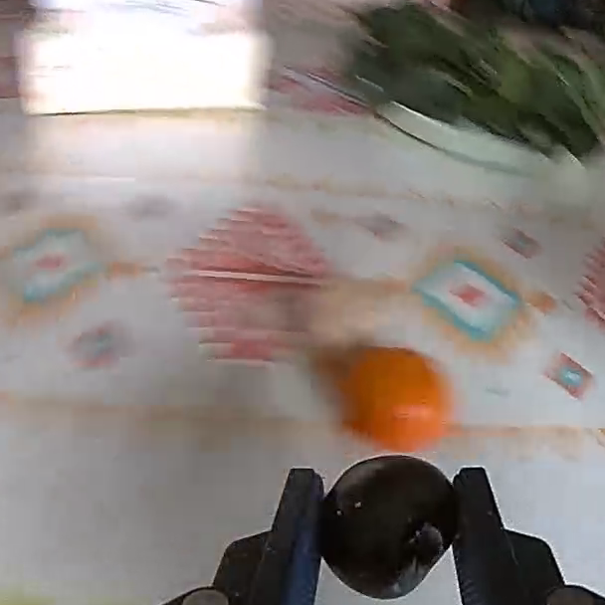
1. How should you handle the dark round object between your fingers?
Grip it gently so it isn't crushed or dropped.
2. Is the dark round fruit at 388,538 small enough across to fit a 11 millimeters opening? Return a boolean.
False
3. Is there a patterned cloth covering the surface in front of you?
Yes, there is.
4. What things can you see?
I can see a dark round object between my gripper fingers, an orange round object, a patterned cloth, leafy greens by a pale rim, and a bright white rectangular shape.
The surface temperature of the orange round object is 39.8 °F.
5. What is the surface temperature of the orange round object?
39.8 °F
